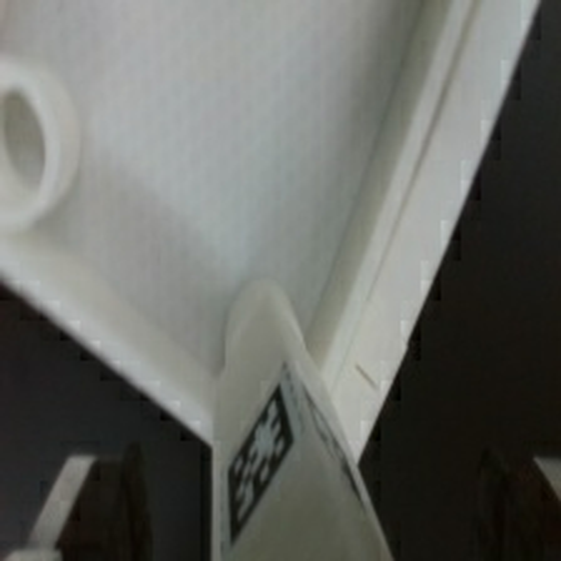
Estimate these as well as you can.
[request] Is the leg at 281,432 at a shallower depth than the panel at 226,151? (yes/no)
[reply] yes
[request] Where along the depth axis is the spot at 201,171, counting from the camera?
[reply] 0.169 meters
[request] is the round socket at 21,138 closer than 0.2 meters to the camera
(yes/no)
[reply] yes
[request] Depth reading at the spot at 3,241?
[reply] 0.136 meters
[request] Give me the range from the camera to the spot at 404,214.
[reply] 0.160 meters
